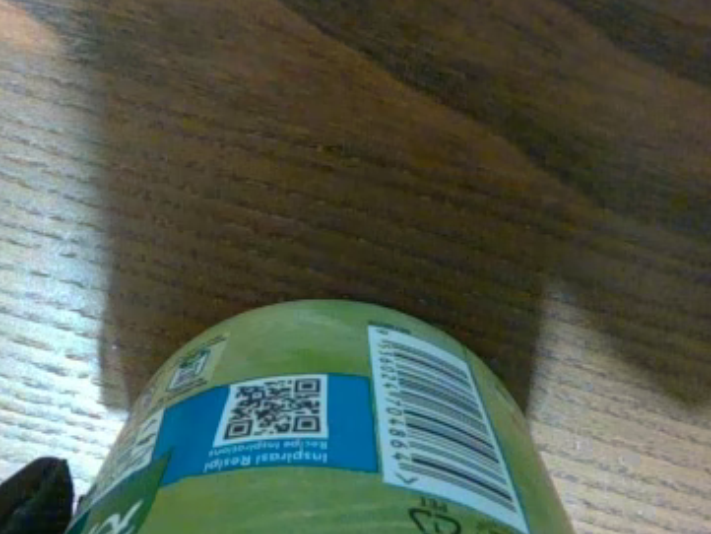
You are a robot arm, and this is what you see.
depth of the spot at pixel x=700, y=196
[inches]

4.0 inches.

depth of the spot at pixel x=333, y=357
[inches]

3.4 inches.

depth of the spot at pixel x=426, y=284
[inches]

4.1 inches.

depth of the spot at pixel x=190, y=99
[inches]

3.6 inches.

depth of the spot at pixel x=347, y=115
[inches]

3.7 inches.

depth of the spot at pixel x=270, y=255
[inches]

4.0 inches.

